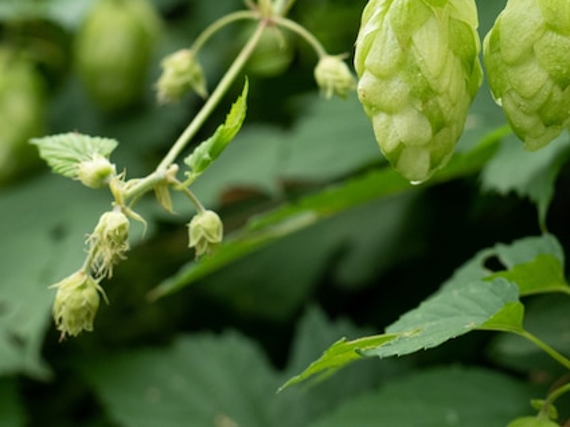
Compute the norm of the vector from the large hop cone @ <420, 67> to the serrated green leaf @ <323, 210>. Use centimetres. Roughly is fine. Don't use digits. thirteen centimetres
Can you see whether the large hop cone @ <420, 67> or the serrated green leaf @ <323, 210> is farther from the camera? the serrated green leaf
